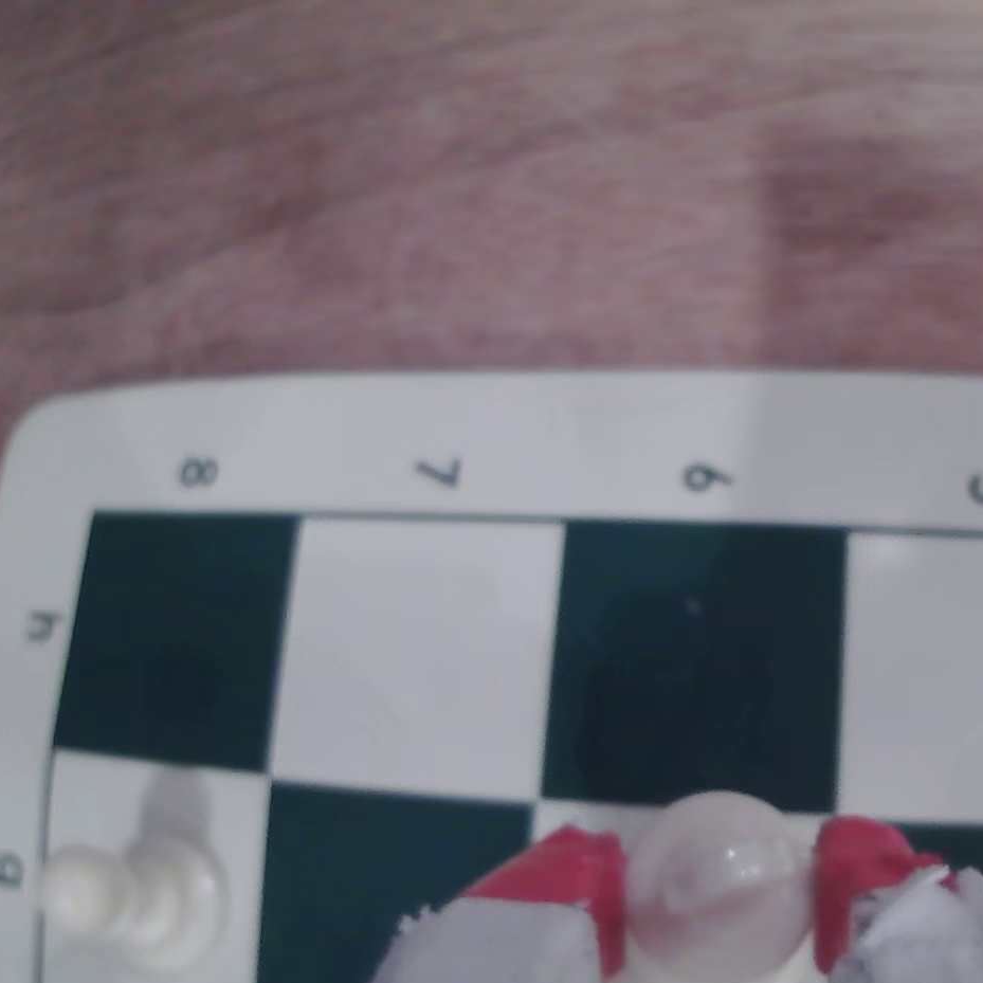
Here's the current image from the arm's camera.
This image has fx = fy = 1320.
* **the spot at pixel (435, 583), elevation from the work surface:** 0 millimeters.
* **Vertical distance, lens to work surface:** 160 millimeters.
